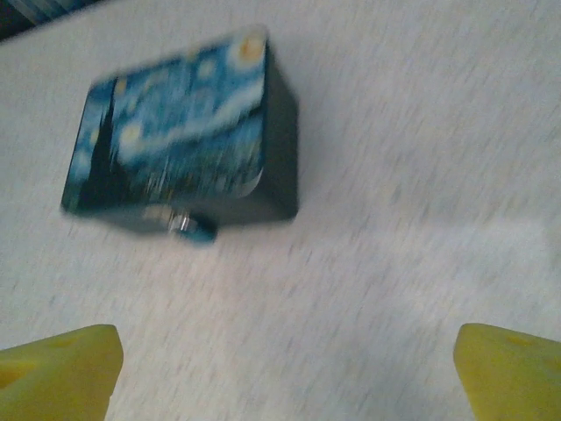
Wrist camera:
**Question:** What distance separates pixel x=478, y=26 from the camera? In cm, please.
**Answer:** Depth: 27.0 centimeters.

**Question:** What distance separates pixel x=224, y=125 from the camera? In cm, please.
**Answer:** Depth: 23.0 centimeters.

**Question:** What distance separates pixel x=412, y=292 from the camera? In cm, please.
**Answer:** Depth: 22.5 centimeters.

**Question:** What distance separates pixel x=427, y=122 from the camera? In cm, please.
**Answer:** Depth: 25.9 centimeters.

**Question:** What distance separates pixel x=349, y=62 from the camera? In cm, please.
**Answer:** Depth: 30.3 centimeters.

